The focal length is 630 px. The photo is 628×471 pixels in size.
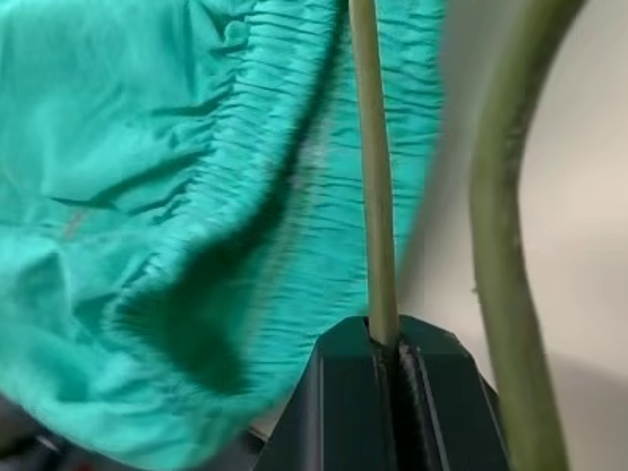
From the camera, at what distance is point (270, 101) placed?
0.120 metres

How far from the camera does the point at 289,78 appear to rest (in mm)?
119

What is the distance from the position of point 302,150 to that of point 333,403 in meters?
0.064

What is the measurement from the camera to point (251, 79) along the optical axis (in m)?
0.122

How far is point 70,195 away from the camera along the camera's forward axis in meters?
0.134

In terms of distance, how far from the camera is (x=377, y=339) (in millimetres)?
80

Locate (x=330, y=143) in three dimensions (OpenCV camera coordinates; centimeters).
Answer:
(0.3, -1.7, 12.0)

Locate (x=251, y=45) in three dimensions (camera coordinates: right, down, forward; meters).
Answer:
(-0.012, -0.036, 0.123)

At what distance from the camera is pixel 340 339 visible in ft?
0.249

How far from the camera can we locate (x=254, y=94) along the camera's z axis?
0.121 m

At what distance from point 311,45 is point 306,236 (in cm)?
3.5

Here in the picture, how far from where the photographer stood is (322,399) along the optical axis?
6.6 cm

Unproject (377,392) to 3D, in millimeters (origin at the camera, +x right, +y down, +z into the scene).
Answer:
(7, 17, 67)

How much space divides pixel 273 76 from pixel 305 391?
7.0 cm

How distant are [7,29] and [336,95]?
3.22 inches

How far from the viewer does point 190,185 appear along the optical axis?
127 millimetres
